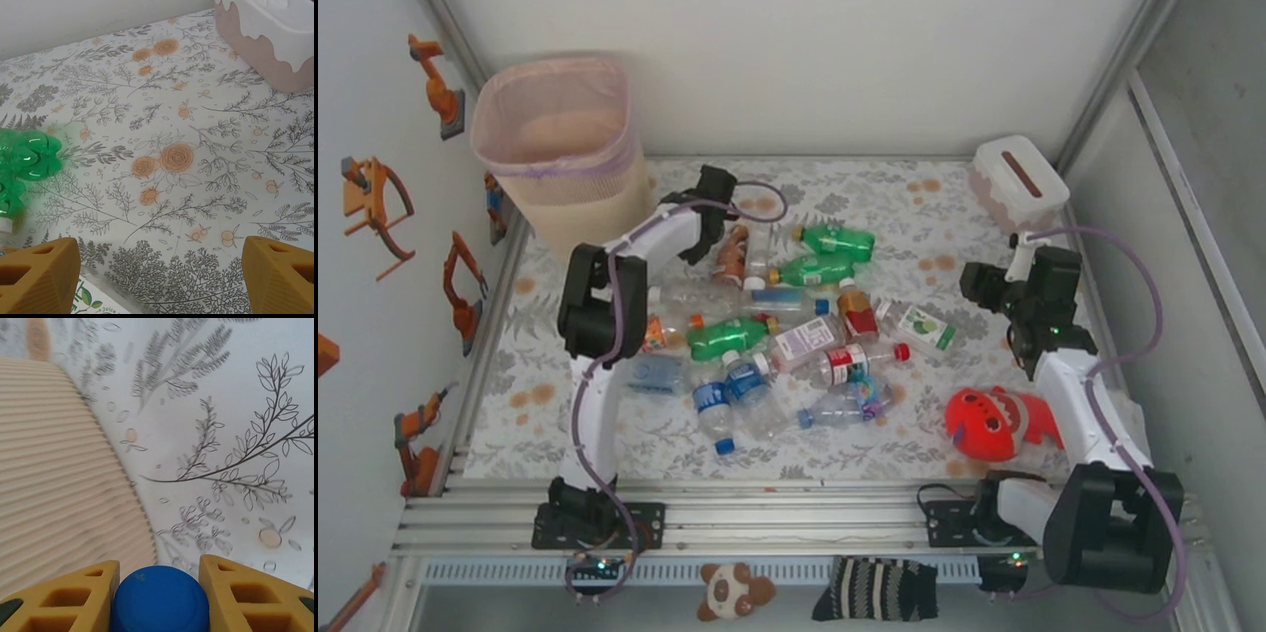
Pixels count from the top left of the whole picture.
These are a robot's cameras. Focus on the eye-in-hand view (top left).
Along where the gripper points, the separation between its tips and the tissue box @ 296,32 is 8 inches.
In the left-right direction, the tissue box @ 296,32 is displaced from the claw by 5 inches right.
